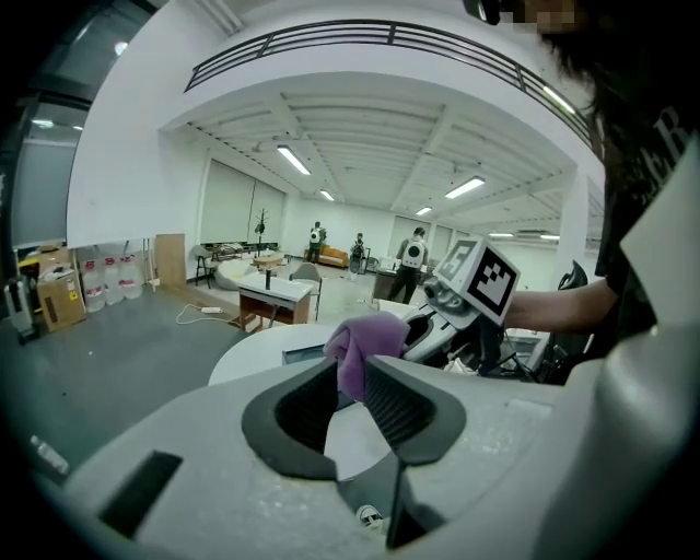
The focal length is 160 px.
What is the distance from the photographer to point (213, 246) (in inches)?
123.45

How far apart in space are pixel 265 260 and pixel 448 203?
5.246m

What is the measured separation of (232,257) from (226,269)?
758mm

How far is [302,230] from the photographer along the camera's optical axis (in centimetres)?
542.3

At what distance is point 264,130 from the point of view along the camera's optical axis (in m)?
2.049

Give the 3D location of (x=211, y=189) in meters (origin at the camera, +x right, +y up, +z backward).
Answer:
(-3.014, 1.869, -2.719)

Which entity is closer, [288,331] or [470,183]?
[288,331]

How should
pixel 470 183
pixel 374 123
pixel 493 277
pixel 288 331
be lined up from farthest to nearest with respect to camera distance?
pixel 470 183, pixel 374 123, pixel 288 331, pixel 493 277

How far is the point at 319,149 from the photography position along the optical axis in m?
2.684

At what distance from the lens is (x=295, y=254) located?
5589mm

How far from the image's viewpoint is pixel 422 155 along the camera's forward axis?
2.001m

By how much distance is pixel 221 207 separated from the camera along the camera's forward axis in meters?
3.142

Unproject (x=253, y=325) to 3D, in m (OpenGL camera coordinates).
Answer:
(-1.183, -0.611, -1.800)

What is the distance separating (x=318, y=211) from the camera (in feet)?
17.122

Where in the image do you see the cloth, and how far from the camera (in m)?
[365,338], 0.161 m

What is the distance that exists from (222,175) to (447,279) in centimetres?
467.4

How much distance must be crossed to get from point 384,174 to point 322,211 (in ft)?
8.250

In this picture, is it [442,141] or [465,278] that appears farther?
[442,141]
